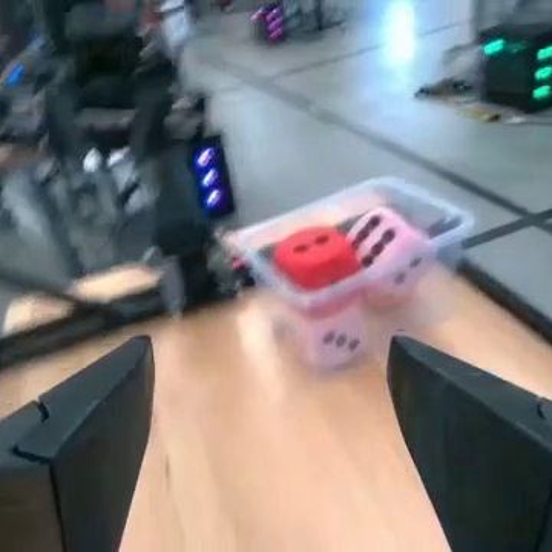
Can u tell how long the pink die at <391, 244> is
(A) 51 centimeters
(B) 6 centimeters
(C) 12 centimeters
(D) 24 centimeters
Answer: (C) 12 centimeters
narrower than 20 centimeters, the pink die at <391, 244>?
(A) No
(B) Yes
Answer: (B) Yes
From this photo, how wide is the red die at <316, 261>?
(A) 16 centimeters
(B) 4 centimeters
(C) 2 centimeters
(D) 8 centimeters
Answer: (D) 8 centimeters
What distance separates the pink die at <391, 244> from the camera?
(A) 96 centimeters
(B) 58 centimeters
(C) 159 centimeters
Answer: (B) 58 centimeters
